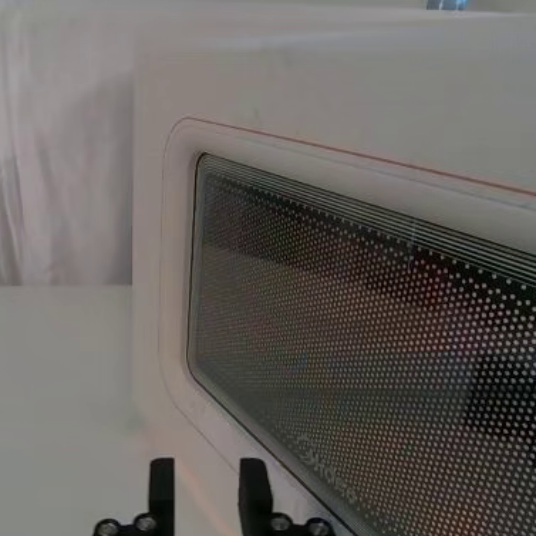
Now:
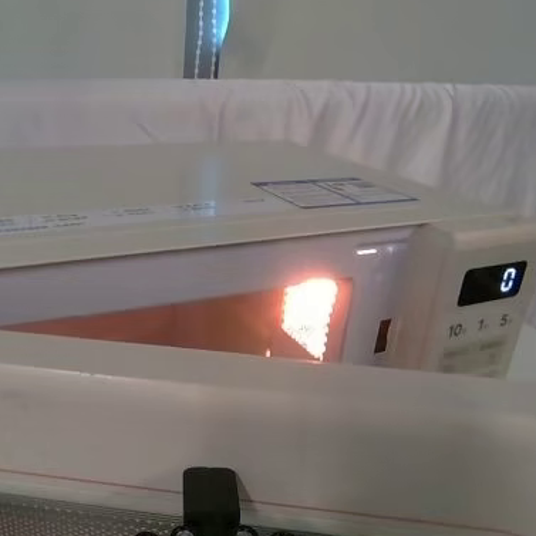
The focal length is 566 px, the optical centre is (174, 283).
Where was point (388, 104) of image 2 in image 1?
out of view
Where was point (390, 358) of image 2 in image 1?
out of view
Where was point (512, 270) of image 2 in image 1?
out of view
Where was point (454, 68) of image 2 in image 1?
out of view
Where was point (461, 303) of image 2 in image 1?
out of view
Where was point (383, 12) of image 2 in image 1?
out of view
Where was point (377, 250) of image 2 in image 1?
out of view
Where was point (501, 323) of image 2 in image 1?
out of view
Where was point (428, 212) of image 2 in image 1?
out of view
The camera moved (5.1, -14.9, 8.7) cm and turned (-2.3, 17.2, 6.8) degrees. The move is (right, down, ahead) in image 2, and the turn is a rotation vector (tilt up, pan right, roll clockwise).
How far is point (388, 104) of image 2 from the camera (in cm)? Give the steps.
In image 1: out of view, so can't triangulate
Estimated depth ≈ 70.3 cm
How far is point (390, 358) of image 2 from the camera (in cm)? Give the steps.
In image 1: out of view, so can't triangulate
Estimated depth ≈ 35.7 cm
